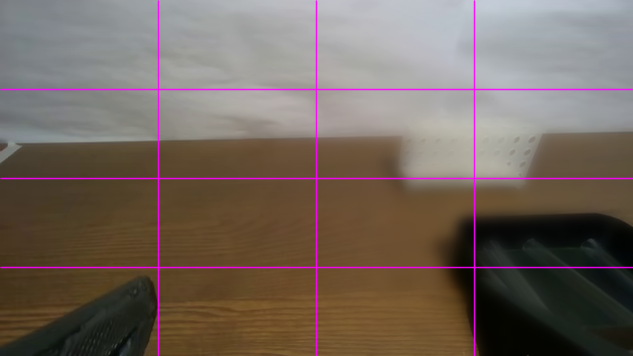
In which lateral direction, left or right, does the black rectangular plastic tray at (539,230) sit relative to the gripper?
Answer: Relative to my fingers, the black rectangular plastic tray at (539,230) is on my right.
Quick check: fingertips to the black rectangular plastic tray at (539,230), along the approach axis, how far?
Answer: The black rectangular plastic tray at (539,230) lies ahead of the gripper tips, along the gripper axis, by 234 mm.
